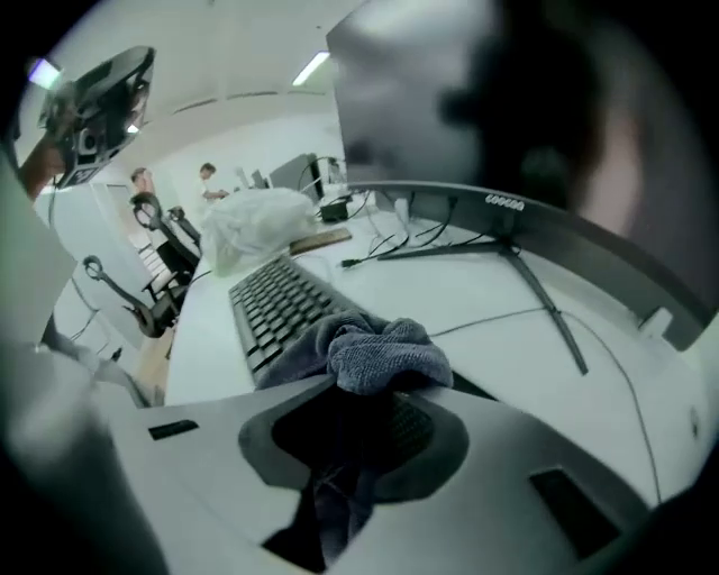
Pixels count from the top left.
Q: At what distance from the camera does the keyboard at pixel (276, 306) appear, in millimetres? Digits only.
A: 209
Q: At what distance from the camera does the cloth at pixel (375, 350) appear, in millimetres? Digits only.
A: 90
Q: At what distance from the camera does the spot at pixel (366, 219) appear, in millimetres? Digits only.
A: 471
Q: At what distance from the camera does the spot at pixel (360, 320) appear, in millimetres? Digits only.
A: 113
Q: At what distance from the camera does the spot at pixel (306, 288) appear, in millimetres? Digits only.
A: 222
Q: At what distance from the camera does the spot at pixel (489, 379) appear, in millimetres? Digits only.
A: 117
